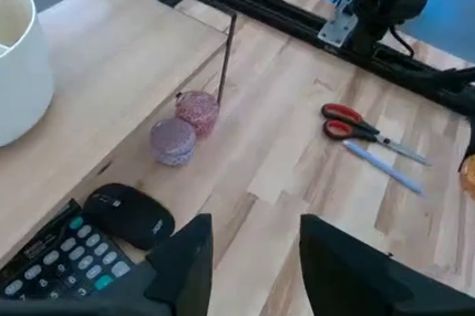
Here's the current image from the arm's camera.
the calculator ahead of fingertips along the gripper's axis: 24 cm.
left-right and up-down from the tool axis to the calculator: Left by 18 cm; down by 17 cm.
distance from fingertips to the round patterned ball at column 196, row 103: 43 cm.
measured fingertip distance to the black mouse: 35 cm.
